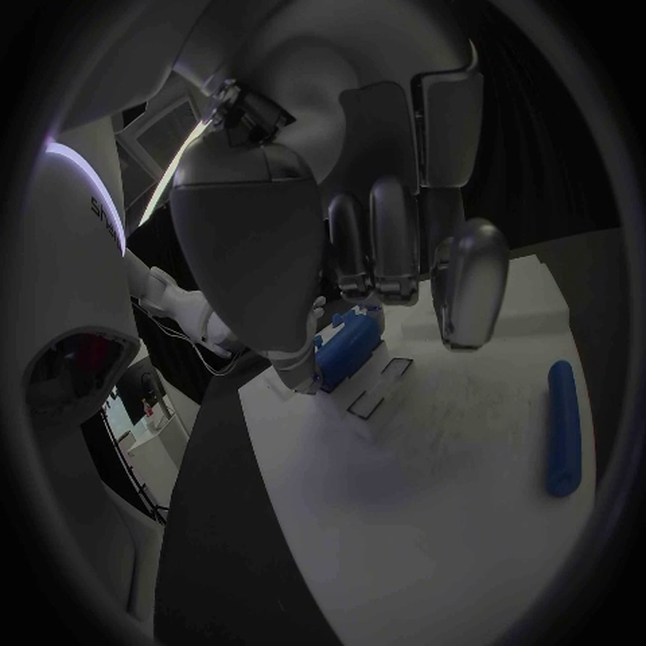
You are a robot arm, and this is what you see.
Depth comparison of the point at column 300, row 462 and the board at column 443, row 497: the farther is the point at column 300, row 462.
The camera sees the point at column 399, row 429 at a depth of 94 millimetres.
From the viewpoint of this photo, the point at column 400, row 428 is 94 millimetres away.
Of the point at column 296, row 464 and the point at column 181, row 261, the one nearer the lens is the point at column 296, row 464.
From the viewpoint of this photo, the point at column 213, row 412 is 270 millimetres away.
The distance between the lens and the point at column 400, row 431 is 93 millimetres.
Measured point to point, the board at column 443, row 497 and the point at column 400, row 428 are 44 millimetres apart.
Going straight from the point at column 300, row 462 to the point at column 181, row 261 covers 1331 millimetres.
